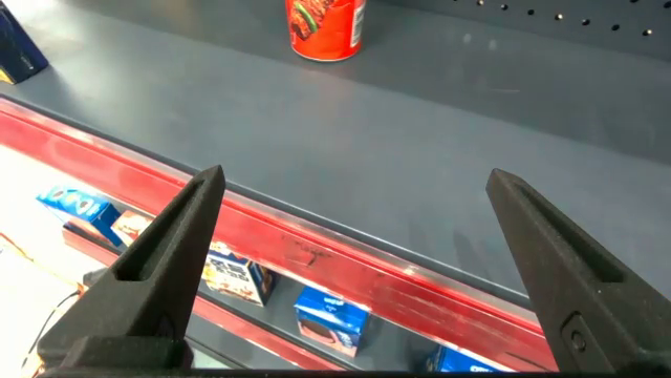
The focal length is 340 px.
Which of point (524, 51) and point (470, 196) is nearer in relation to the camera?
point (470, 196)

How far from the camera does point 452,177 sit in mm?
216

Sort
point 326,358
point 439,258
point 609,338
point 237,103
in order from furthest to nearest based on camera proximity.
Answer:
point 326,358, point 237,103, point 439,258, point 609,338

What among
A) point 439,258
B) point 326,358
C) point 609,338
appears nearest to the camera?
point 609,338

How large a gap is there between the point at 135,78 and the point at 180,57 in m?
0.041

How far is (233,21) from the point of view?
33.0 centimetres

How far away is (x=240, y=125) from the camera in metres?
0.244

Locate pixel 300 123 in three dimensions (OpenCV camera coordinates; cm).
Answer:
(-2.4, -4.6, 24.6)

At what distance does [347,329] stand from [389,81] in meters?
0.300

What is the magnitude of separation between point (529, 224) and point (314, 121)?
6.93 inches

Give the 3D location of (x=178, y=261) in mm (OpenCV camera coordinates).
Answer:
(-39, 18, 85)

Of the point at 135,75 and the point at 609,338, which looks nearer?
the point at 609,338

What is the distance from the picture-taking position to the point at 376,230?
19.4 cm

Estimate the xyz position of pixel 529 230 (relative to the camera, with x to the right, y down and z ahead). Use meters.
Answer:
(0.056, 0.012, 0.097)

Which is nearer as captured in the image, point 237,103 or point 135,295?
point 135,295

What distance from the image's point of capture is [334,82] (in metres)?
0.275

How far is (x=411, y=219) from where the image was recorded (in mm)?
197

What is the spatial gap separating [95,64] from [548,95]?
374mm

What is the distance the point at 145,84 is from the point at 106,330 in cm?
26.0

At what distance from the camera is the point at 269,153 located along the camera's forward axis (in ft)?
0.748

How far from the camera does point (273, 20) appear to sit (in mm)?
332

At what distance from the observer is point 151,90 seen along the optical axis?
26.8 centimetres

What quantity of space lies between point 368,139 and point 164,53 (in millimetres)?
202
